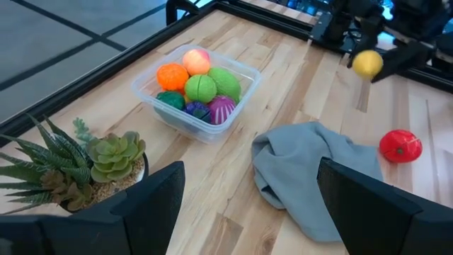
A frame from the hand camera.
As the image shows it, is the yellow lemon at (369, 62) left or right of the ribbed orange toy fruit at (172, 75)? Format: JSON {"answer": "right"}
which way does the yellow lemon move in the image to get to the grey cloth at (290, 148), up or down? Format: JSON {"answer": "down"}
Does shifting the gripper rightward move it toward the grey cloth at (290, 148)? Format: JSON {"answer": true}
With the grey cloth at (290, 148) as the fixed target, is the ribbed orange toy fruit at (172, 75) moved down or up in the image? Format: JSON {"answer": "down"}
